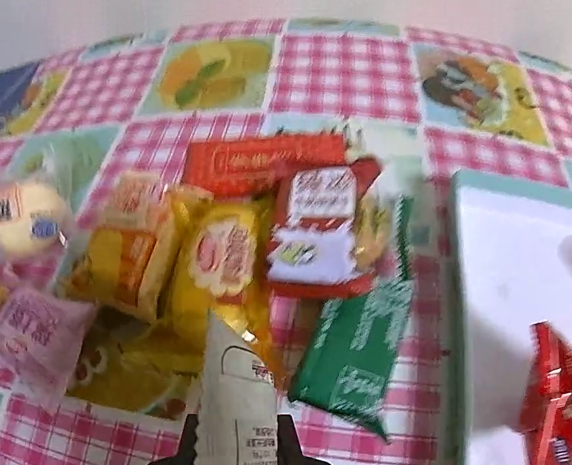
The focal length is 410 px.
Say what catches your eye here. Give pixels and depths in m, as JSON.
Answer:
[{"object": "grey pouch", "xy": [240, 449], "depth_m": 0.080}]

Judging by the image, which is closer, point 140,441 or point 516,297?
point 140,441

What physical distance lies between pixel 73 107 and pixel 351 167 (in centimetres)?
31.4

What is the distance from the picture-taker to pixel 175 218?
230mm

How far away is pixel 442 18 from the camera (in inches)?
14.84

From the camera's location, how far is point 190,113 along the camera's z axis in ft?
1.095

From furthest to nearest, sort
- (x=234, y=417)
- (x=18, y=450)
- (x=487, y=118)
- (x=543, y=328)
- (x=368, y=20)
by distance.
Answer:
(x=368, y=20) → (x=487, y=118) → (x=18, y=450) → (x=543, y=328) → (x=234, y=417)

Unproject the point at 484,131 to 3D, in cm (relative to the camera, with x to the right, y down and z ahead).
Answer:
(16.4, -8.9, 30.2)

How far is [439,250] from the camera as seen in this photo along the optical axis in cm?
23.8

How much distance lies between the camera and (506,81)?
0.339m

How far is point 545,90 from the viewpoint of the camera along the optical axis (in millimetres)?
335

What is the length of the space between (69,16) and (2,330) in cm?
43.8

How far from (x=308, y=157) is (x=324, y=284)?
12.0 centimetres

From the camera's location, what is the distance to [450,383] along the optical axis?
0.619ft

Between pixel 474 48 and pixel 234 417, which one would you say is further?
pixel 474 48

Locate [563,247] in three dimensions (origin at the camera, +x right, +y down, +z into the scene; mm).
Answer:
(188, -1, 231)

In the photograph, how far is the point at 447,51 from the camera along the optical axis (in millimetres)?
360

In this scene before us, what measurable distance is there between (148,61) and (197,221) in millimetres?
273
